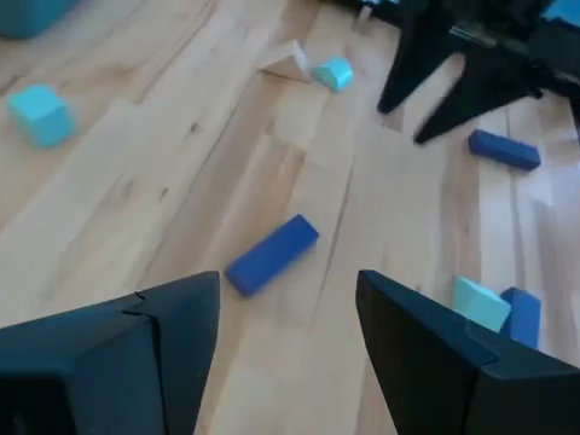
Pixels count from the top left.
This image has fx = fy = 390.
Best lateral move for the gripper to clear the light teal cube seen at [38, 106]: right.
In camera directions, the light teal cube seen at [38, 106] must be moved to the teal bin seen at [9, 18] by 5.1 centimetres to the left, 9.0 centimetres up and 4.7 centimetres forward.
